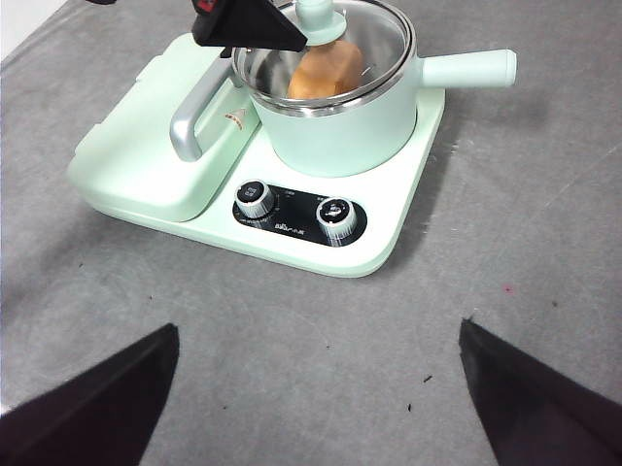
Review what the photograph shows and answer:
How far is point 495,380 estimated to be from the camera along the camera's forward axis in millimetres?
101

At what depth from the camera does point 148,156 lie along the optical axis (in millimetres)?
446

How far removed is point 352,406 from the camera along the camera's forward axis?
1.177 feet

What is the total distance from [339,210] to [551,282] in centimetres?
19.4

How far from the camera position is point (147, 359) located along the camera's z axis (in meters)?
0.102

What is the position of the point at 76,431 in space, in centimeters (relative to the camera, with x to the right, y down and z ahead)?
(-4.3, 3.6, 7.9)

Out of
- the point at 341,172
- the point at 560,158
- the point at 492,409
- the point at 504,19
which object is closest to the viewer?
the point at 492,409

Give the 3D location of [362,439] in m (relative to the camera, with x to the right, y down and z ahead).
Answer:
(0.034, 0.163, 0.344)

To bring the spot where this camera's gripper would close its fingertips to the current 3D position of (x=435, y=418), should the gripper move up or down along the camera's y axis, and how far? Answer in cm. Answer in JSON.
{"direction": "down", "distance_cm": 11.6}

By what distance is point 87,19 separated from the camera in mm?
840

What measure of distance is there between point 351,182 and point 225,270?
0.526 ft

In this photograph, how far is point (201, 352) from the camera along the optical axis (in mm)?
411

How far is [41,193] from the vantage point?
58.6 cm

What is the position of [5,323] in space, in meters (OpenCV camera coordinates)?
(-0.341, 0.101, 0.478)

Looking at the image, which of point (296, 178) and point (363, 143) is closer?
point (363, 143)

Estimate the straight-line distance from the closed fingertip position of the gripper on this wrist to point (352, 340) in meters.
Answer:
0.276

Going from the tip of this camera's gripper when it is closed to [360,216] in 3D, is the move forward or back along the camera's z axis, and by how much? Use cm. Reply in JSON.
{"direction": "forward", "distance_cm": 26.7}

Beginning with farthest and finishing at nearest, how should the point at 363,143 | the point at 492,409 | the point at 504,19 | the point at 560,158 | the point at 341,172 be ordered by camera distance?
the point at 504,19
the point at 560,158
the point at 341,172
the point at 363,143
the point at 492,409

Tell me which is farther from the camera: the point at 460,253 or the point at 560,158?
the point at 560,158

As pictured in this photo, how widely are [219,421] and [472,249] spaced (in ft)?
0.900

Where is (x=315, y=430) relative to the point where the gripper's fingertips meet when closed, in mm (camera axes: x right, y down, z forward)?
(-4, 131, 231)

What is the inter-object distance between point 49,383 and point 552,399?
0.475m

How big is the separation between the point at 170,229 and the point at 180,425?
7.38 inches

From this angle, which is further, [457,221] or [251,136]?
[251,136]

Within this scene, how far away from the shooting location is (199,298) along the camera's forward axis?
0.445m

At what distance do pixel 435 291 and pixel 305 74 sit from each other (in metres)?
0.229

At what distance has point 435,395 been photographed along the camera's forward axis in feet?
1.151
